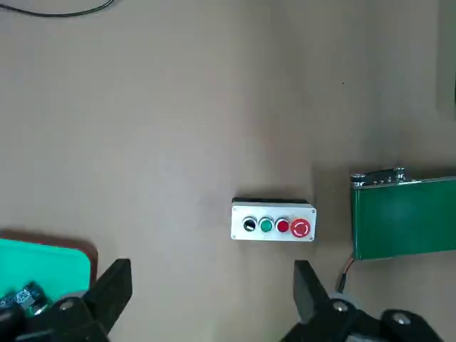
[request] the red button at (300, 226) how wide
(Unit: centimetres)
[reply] 3.6 cm
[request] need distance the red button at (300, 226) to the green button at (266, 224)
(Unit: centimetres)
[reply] 6.5 cm
